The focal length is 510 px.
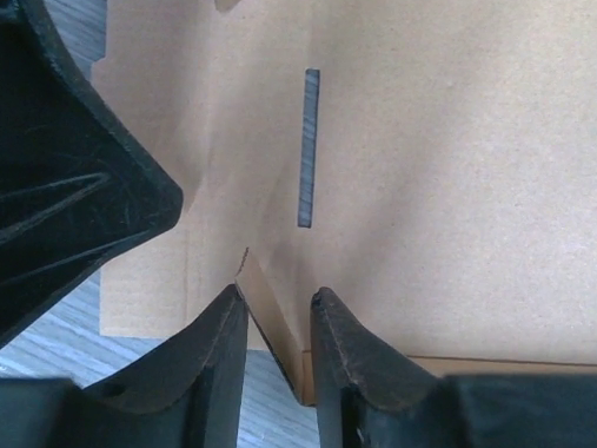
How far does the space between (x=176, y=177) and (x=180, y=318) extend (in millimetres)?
46

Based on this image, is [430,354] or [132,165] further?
[430,354]

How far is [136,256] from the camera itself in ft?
0.533

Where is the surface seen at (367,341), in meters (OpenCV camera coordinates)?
(0.014, 0.023, 0.100)

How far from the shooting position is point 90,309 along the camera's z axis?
0.542 ft

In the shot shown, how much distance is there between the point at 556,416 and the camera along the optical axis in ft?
0.106

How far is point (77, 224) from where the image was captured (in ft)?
0.378

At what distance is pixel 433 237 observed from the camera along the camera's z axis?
16.2 cm

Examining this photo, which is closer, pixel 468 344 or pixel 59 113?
pixel 59 113

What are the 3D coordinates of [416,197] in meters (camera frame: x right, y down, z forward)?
(0.037, -0.008, 0.162)

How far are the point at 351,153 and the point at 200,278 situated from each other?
0.062 meters

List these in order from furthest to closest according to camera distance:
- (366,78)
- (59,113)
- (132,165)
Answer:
1. (366,78)
2. (132,165)
3. (59,113)

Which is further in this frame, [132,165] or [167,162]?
[167,162]

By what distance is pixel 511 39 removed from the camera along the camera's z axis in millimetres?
160

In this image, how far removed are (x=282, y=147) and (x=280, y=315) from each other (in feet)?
0.174

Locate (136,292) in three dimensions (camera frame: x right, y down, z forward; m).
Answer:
(-0.053, 0.022, 0.163)

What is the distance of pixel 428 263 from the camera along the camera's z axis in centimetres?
16.3

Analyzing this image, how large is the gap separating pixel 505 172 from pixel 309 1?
0.266ft

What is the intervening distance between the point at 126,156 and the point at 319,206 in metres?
0.066

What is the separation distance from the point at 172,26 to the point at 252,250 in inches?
2.94

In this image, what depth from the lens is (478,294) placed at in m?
0.163

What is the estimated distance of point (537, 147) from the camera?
16.1 cm

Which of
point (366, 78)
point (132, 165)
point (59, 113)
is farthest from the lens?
point (366, 78)
